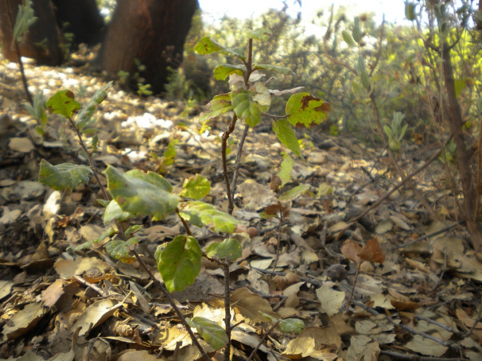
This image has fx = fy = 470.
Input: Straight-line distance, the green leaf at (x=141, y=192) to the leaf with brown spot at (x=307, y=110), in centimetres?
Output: 12.9 cm
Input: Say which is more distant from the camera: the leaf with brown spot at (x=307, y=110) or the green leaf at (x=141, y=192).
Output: the leaf with brown spot
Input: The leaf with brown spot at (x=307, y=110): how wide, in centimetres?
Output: 2.3 cm
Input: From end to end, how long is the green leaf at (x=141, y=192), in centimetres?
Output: 3.7 cm
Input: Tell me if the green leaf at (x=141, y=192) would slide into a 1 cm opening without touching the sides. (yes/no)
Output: no
